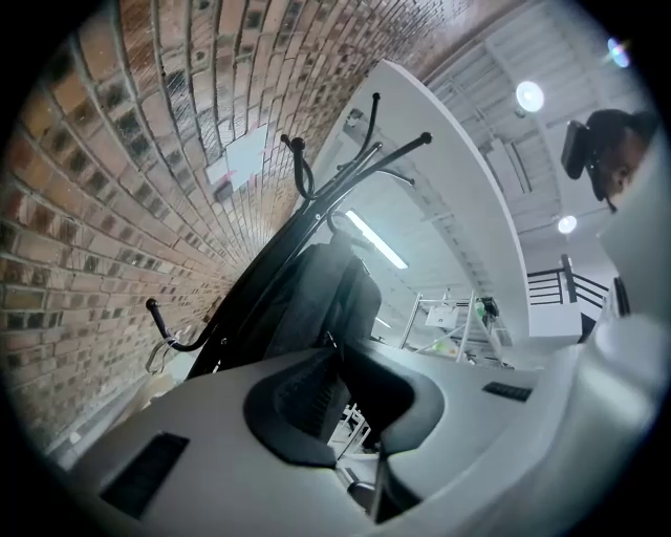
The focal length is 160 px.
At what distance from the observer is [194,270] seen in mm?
758

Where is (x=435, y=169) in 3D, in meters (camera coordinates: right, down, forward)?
(0.937, -0.921, 1.215)

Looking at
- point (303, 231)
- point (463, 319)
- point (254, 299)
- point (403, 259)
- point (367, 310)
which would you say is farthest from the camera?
point (403, 259)

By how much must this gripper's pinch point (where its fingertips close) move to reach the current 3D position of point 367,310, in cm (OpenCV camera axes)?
(2.1, -1.1, 3.4)

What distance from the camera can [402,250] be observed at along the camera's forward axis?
243.7 cm

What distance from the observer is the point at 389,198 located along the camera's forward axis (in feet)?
5.911

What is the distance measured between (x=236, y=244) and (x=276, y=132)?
94.3 centimetres

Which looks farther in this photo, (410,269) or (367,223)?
(410,269)

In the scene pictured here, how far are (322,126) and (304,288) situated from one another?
1.231 metres

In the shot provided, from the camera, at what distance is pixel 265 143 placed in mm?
567

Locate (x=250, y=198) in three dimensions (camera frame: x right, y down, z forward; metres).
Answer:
(-0.529, -0.414, 0.852)

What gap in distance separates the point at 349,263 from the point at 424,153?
1631 mm

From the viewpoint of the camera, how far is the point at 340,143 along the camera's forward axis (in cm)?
148.3

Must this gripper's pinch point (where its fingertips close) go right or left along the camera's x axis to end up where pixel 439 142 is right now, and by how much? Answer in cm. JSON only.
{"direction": "right", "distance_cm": 86.3}

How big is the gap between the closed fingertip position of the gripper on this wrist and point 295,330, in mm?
40

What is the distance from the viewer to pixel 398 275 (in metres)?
3.050

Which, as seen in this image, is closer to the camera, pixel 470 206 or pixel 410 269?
pixel 470 206

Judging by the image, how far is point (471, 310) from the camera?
103.2cm

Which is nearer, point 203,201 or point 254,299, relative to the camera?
point 254,299

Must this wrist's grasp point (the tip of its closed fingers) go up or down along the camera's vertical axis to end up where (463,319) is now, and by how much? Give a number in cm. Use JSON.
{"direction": "down", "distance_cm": 41.4}

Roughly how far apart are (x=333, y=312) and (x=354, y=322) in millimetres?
23

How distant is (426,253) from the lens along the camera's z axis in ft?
7.192

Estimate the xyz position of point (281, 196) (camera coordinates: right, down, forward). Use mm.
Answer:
(-512, -648, 1352)

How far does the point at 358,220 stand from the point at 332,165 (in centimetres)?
78.6

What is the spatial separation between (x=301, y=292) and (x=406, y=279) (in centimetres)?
326.2

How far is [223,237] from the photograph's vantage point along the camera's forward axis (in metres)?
0.880

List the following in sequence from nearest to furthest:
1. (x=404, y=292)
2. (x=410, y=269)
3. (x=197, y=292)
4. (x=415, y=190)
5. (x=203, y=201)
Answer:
(x=203, y=201) < (x=197, y=292) < (x=415, y=190) < (x=410, y=269) < (x=404, y=292)
